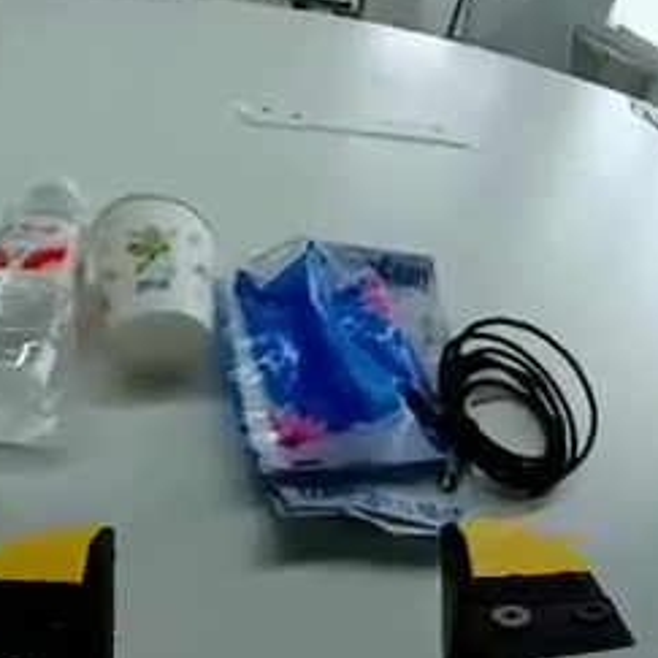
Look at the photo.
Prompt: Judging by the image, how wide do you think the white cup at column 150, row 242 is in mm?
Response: About 60 mm across.

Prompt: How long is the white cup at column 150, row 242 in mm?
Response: I make the white cup at column 150, row 242 about 96 mm.

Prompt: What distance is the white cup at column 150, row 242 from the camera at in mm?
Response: 287 mm from the camera.

